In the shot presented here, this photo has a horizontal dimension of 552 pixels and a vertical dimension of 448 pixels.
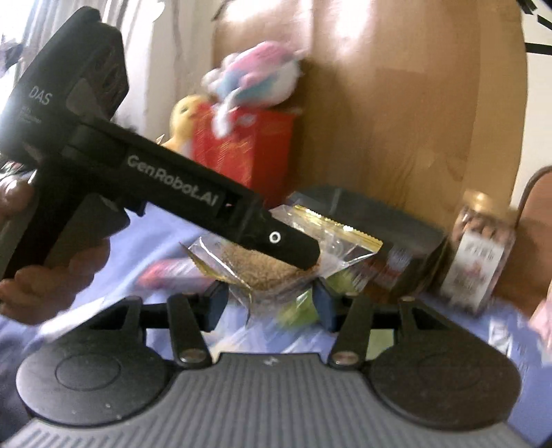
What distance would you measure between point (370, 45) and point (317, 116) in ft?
0.59

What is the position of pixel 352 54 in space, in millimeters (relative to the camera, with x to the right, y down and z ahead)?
(155, -298, 376)

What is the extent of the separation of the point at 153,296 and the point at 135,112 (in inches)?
29.58

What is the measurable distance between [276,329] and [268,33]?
59.7cm

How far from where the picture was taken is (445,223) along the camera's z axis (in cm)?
34.5

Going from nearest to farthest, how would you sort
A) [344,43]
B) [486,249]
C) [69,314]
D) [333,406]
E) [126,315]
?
[333,406]
[126,315]
[69,314]
[486,249]
[344,43]

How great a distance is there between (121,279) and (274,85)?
0.39 metres

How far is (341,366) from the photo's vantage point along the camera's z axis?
5.2cm

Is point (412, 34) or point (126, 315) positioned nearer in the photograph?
point (126, 315)

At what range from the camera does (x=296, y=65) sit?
1.365 ft

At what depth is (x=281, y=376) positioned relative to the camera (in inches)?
1.93

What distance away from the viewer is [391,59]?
32.9cm

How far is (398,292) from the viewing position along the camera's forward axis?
258mm

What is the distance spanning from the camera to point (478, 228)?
23.6cm

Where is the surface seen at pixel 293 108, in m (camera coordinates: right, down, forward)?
(0.055, -0.231, 0.500)

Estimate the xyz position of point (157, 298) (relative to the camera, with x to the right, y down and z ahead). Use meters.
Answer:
(-0.115, 0.084, 0.242)

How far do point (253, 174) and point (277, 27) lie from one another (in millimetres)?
362

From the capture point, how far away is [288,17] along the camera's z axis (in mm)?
438

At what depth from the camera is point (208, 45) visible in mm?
638

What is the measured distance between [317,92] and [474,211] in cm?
35.5

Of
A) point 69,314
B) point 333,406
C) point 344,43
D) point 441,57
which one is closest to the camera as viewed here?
point 333,406

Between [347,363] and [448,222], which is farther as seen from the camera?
[448,222]

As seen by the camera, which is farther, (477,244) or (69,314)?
(477,244)
